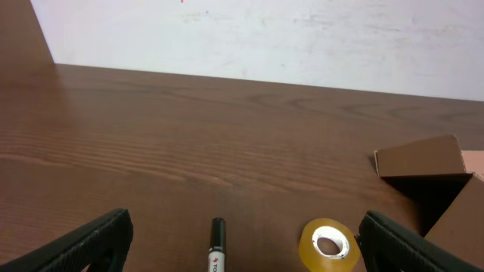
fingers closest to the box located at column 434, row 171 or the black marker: the black marker
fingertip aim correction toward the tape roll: 0.082 meters right and 0.123 meters down
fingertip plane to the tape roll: 0.114 meters
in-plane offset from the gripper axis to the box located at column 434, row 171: 0.196 meters right and 0.070 meters down
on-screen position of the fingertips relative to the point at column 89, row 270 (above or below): above
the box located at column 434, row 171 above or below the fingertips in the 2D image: above
